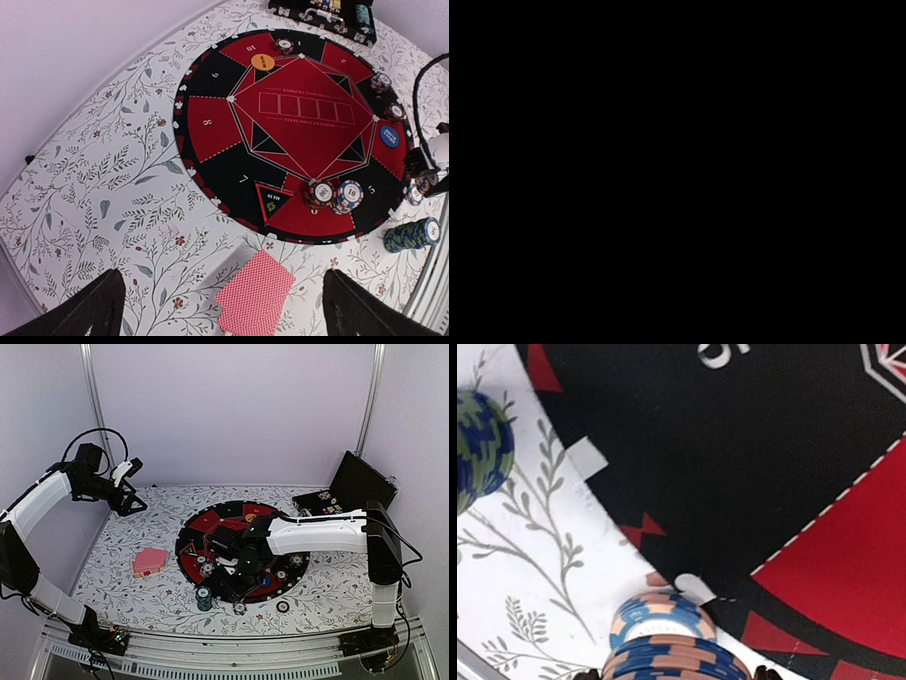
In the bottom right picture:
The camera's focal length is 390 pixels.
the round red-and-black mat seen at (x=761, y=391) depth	11 cm
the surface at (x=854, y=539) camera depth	12 cm
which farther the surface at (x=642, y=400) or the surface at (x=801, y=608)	The surface at (x=801, y=608)
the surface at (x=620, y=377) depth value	11 cm
